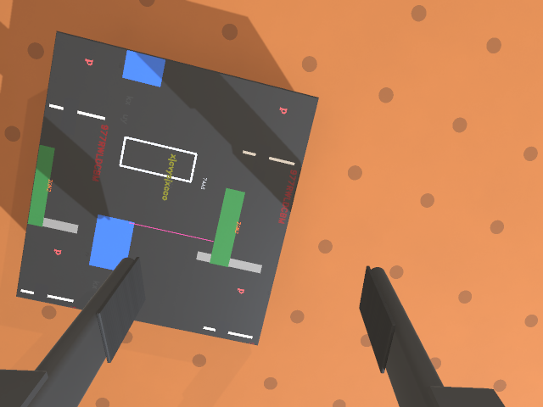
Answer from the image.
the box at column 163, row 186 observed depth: 6.8 in
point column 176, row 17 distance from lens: 8.0 in
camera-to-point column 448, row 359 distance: 9.4 in
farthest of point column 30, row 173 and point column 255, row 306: point column 30, row 173
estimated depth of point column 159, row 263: 7.0 in
